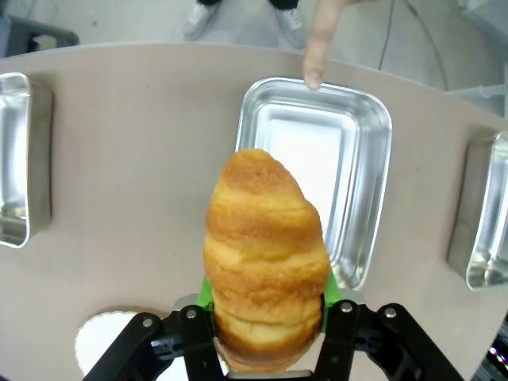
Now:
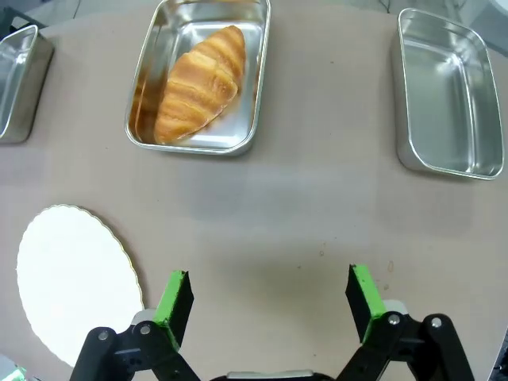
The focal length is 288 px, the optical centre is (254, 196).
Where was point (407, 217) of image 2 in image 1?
[441, 297]
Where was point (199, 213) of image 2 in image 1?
hidden
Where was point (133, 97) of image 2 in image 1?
hidden
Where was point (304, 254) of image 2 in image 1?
hidden
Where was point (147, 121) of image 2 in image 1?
hidden
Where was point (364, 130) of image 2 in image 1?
[429, 235]
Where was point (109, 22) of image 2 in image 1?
[136, 64]
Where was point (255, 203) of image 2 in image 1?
hidden
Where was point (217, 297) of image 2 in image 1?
[295, 365]
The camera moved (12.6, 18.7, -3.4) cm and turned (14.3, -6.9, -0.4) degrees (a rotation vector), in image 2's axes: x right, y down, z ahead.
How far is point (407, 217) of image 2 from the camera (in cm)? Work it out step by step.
Match in image 1: (441, 297)
Lens distortion: too large to triangulate
Estimated depth ≈ 27.4 cm
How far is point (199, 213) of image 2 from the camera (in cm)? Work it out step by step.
Match in image 1: hidden, so can't triangulate
Estimated depth ≈ 29.6 cm
